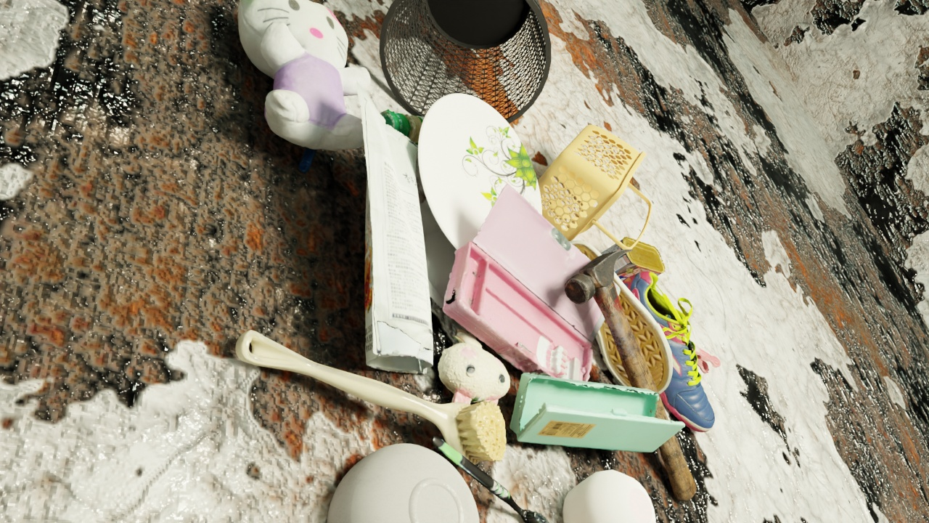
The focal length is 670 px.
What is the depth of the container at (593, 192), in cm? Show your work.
Edge pixels: (588, 125), (630, 247)
Actual size across the view ≈ 19.1 cm
Size in the image = √((630 − 588)² + (247 − 125)²) = 129 px
Depth = focal length × actual size / size in the image = 670 × 19.1 / 129 = 99.2 cm
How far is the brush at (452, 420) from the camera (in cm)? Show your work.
Edge pixels: (238, 358), (505, 437)
Actual size across the view ≈ 25.1 cm
Size in the image = √((505 − 238)² + (437 − 358)²) = 278 px
Depth = focal length × actual size / size in the image = 670 × 25.1 / 278 = 60.5 cm
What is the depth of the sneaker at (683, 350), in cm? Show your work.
Edge pixels: (649, 271), (704, 431)
Actual size across the view ≈ 24.0 cm
Size in the image = √((704 − 649)² + (431 − 271)²) = 169 px
Depth = focal length × actual size / size in the image = 670 × 24.0 / 169 = 95.1 cm
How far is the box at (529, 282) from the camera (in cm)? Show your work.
Edge pixels: (455, 252), (592, 358)
Actual size across the view ≈ 20.4 cm
Size in the image = √((592 − 455)² + (358 − 252)²) = 173 px
Depth = focal length × actual size / size in the image = 670 × 20.4 / 173 = 79.0 cm
